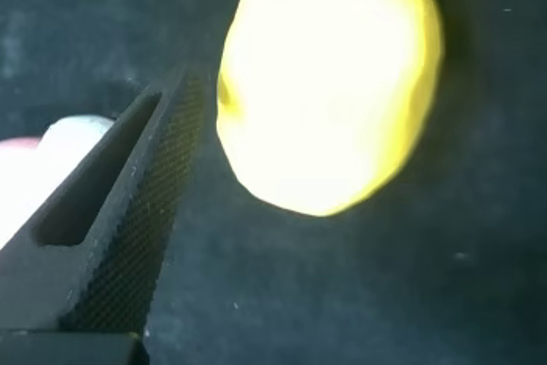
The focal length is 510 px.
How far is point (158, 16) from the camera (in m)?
0.173
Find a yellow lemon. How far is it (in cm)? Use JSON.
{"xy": [334, 44], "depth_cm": 11.9}
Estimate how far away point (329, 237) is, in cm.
19.4
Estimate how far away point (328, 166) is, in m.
0.127
